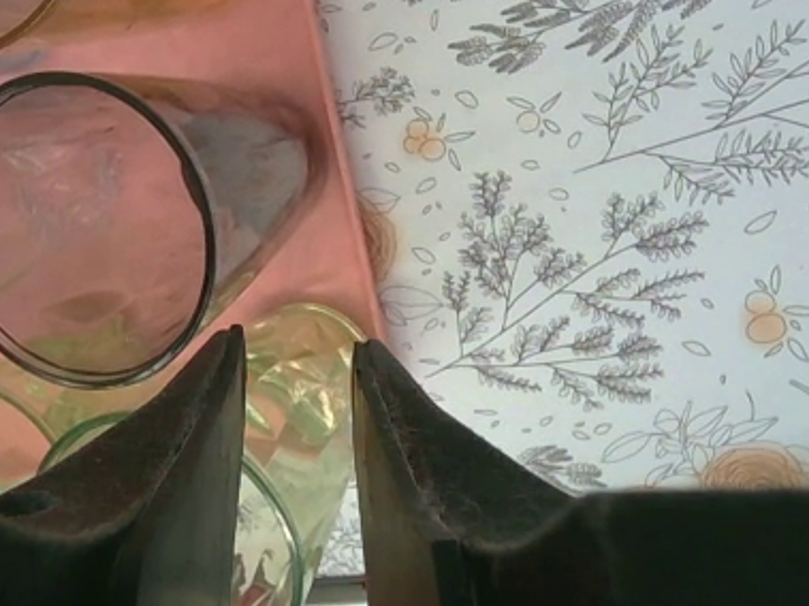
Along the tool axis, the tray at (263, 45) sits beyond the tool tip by 0.191 meters.
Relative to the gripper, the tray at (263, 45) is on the left.
